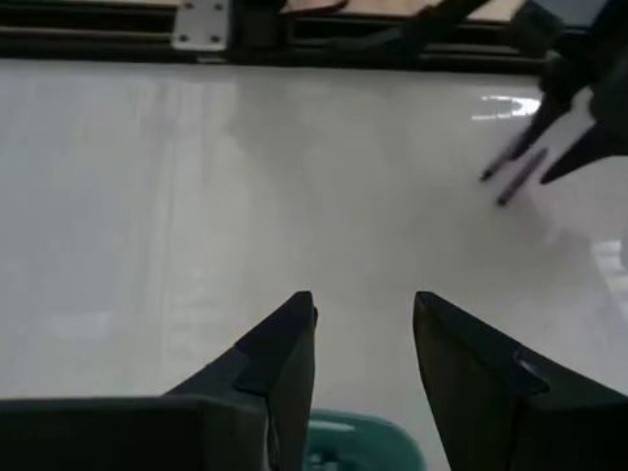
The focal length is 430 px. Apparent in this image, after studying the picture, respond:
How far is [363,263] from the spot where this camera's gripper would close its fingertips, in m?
0.231

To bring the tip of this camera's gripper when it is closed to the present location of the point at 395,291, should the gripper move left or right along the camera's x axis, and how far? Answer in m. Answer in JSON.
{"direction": "right", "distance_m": 0.050}

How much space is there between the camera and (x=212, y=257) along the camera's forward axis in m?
0.330

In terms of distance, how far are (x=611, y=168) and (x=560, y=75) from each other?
17.2 cm

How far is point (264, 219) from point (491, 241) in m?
0.195

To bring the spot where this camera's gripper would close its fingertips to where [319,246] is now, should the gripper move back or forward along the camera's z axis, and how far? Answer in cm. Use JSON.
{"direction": "forward", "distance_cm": 23.5}

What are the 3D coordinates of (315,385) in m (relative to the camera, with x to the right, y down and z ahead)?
(0.001, 0.100, 0.281)

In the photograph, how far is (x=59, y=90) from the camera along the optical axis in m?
0.410

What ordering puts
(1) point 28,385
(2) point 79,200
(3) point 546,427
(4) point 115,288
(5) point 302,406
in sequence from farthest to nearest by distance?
(2) point 79,200
(4) point 115,288
(1) point 28,385
(5) point 302,406
(3) point 546,427

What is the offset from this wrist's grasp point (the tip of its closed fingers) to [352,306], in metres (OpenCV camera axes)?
(0.016, 0.033, 0.207)

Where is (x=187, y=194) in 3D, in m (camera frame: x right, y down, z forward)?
(-0.106, -0.035, 0.361)

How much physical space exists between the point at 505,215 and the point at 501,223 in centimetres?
1.1

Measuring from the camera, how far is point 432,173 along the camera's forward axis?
1.321ft

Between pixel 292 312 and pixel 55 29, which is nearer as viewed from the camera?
pixel 292 312

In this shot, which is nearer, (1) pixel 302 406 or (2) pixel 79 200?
(1) pixel 302 406

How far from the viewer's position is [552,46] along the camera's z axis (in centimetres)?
31.5

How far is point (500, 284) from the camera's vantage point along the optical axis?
33.8 centimetres

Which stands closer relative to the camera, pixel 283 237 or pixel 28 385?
pixel 28 385

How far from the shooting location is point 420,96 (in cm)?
46.6

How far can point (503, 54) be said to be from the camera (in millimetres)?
491

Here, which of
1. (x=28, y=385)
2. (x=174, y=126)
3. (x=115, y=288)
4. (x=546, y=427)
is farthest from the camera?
(x=174, y=126)

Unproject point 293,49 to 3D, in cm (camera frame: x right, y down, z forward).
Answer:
(-2.1, -19.8, 45.0)

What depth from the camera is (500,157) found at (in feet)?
1.381

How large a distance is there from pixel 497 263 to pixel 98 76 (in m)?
0.419

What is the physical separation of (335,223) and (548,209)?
8.05 inches

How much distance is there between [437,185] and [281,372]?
0.356 meters

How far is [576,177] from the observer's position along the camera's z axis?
41.8 centimetres
